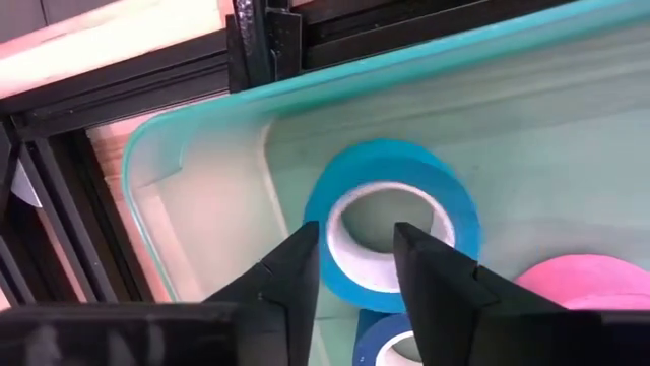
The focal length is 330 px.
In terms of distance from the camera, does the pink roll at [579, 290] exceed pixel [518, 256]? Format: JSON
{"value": false}

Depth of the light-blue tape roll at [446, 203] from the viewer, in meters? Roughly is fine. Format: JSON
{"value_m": 0.11}

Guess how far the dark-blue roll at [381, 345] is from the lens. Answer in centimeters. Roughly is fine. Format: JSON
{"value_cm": 13}

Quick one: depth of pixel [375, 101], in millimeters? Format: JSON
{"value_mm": 125}

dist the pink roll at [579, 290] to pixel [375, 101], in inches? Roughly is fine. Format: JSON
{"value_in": 4}

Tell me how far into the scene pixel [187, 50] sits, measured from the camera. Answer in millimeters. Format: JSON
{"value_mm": 121}

